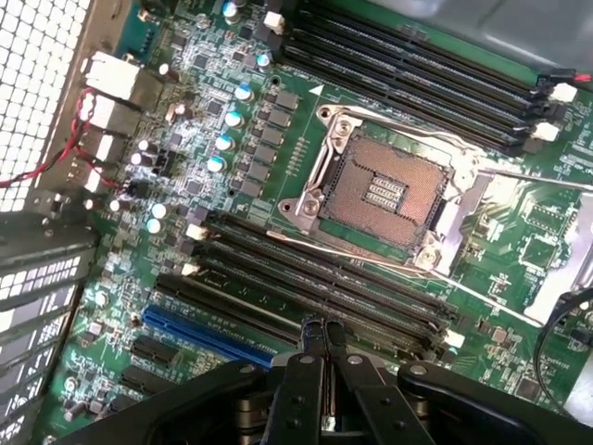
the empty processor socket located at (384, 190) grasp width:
58 mm
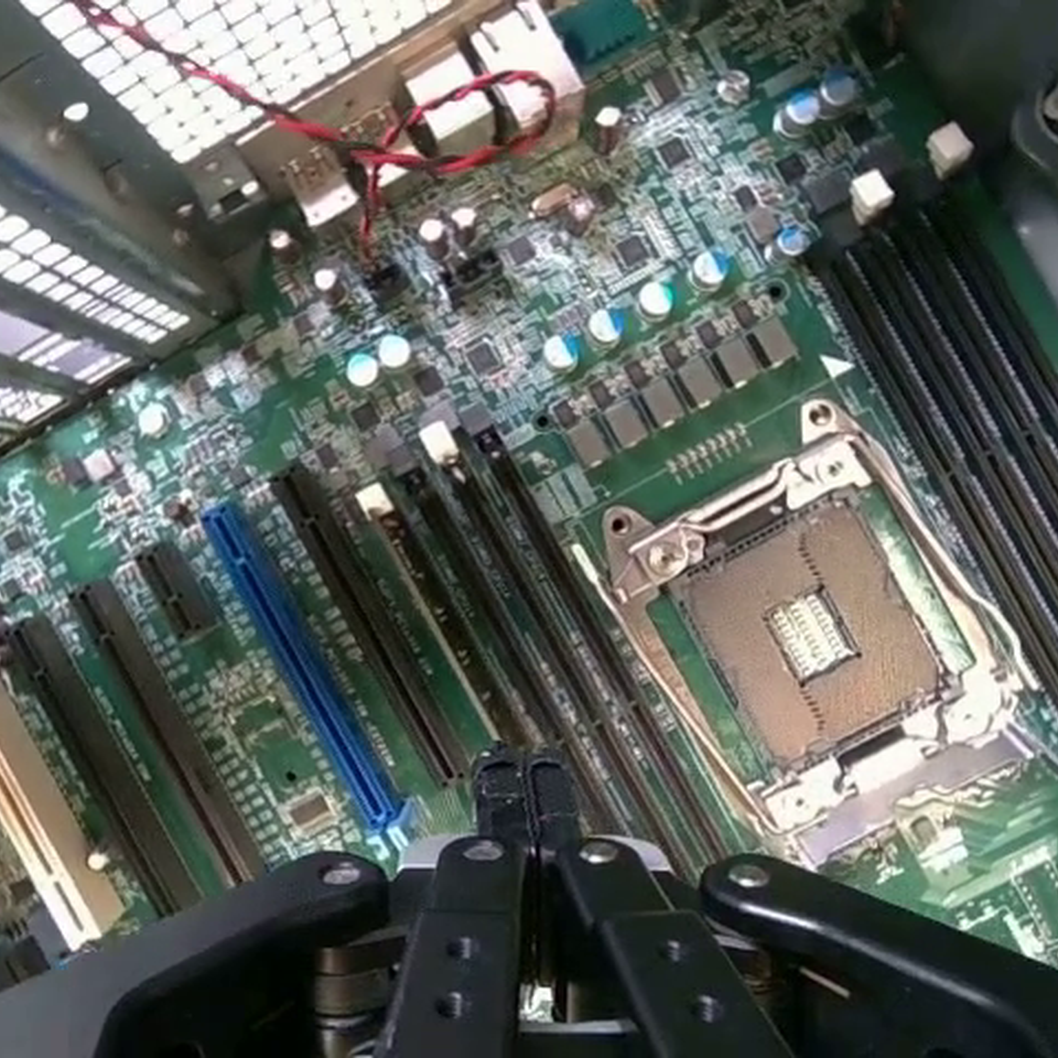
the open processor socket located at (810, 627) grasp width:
76 mm
